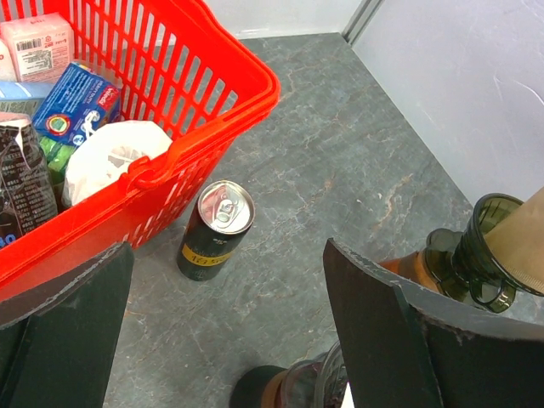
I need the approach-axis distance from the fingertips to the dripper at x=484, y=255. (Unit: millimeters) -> 94 mm
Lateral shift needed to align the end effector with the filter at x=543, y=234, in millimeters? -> 255 mm right
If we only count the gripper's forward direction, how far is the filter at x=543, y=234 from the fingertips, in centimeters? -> 8.8 cm
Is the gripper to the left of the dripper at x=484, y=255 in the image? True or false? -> True
